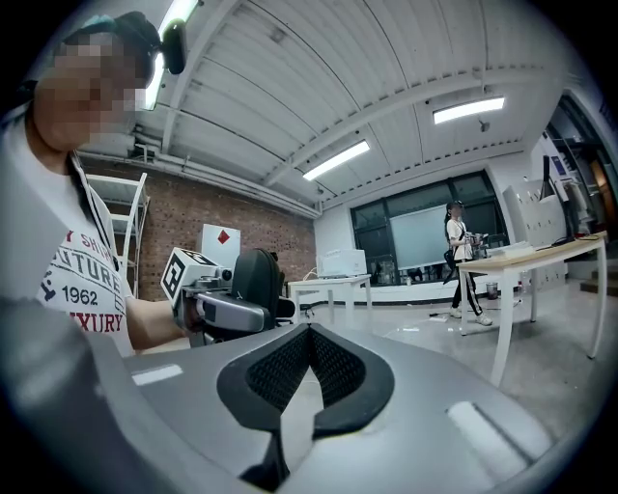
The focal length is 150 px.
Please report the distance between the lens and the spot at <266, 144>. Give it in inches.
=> 80.2 in
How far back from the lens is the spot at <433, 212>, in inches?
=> 98.5 in
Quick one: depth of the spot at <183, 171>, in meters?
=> 1.710 m
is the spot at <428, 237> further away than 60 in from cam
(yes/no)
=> yes
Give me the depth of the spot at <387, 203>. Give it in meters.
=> 3.208 m
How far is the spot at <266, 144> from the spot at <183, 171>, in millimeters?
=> 1393 mm
